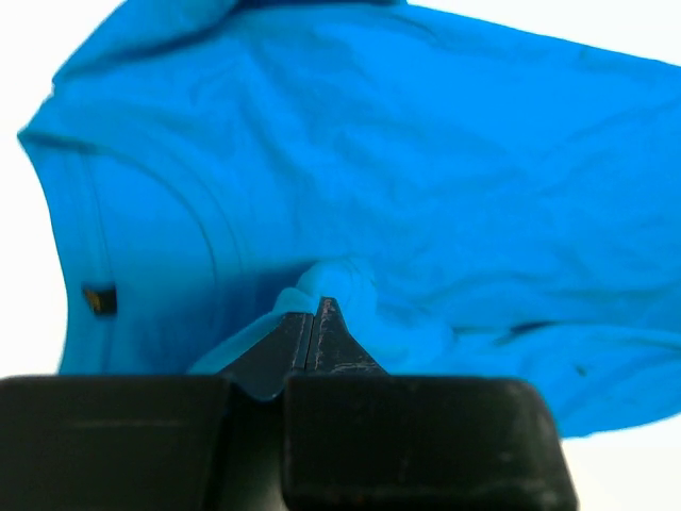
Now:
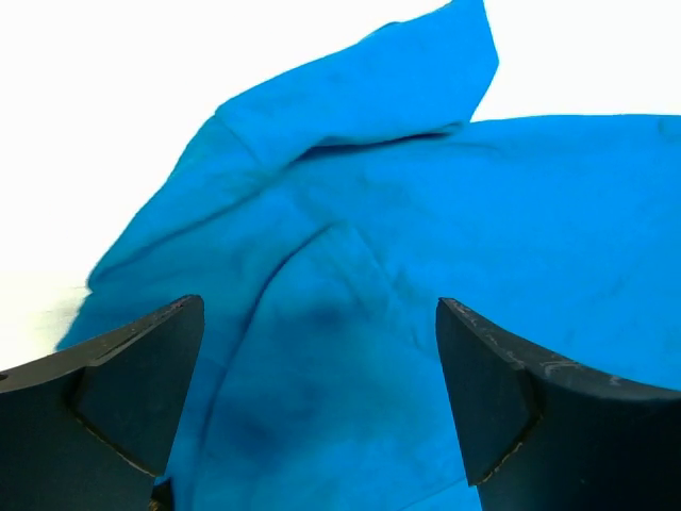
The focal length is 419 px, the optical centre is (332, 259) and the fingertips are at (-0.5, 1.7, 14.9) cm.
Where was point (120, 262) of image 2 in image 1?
[87, 63]
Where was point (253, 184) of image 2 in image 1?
[213, 14]
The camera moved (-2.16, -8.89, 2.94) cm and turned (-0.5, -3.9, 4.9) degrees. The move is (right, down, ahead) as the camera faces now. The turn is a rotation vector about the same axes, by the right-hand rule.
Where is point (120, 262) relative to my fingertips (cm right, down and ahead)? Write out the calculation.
In image 1: (87, 63)
Lens distortion: small
Corrected for the turn = (87, 63) rotated by (0.5, 3.9, -4.9) degrees = (108, 86)
Parallax in y = 86 - 262 = -176 px
Pixels from centre = 86 - 259 = -173 px
Depth = (focal length × move down - pixels from centre × move ahead) / parallax = (419 × (-8.89) - (-173) × 2.94) / (-176) = (-3724.91 - (-508.62)) / (-176) = -3216.29 / (-176) = 18.3 cm
Right of the camera = (x - centre x) × depth / focal length = (120 - 332) × 18.3 / 419 = -9.3 cm
Down from the camera = (y - centre y) × depth / focal length = (262 - 259) × 18.3 / 419 = 0.1 cm
Offset = (right, down, depth) - fingertips = (-9.3, 0.1, 18.3) - (-0.5, 1.7, 14.9) = (-8.8, -1.6, 3.4) cm
Between the fingers? no
